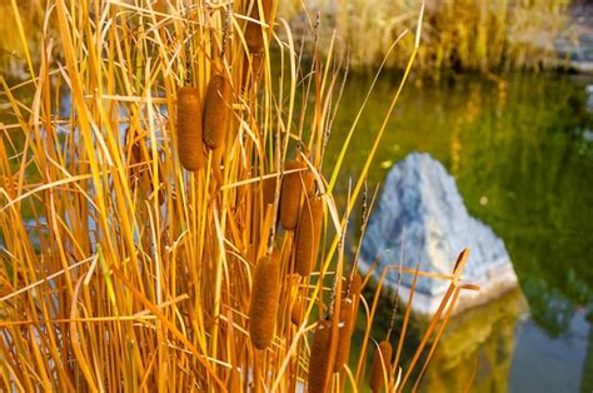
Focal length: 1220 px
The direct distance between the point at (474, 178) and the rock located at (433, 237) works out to 1.55m.
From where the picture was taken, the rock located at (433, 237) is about 4.46m away.
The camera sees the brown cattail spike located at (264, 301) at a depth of 2.08m.
